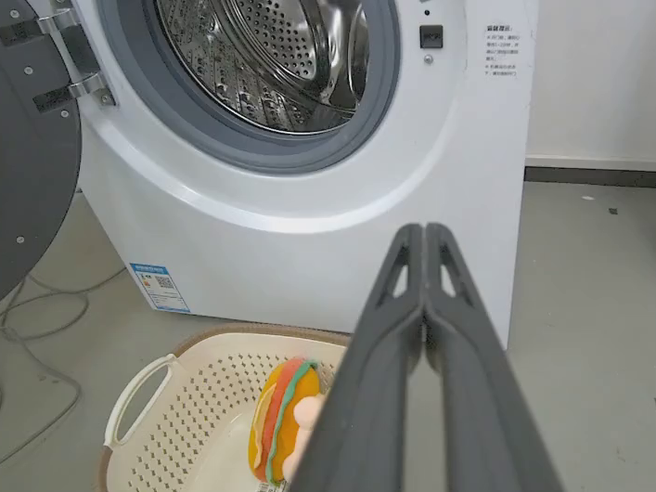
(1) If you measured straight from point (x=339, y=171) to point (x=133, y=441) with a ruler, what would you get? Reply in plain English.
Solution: It comes to 14.9 in.
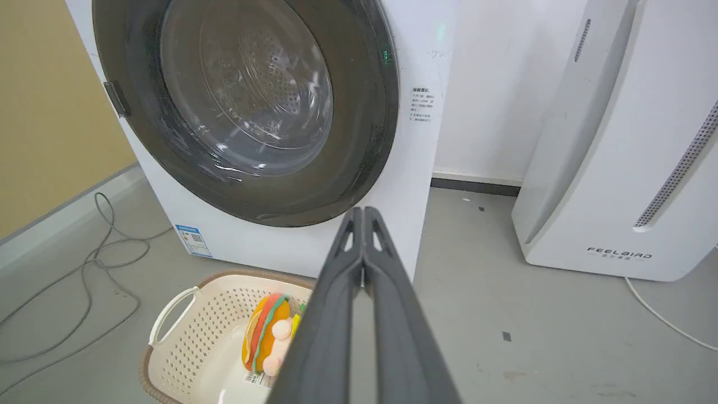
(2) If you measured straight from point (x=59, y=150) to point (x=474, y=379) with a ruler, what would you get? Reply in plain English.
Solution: It comes to 53.0 in.
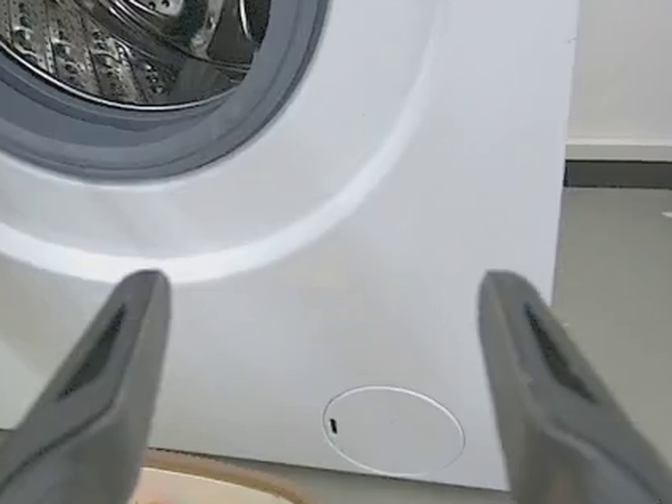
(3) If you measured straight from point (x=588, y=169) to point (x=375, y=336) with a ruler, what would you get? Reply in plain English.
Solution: It comes to 22.2 in.
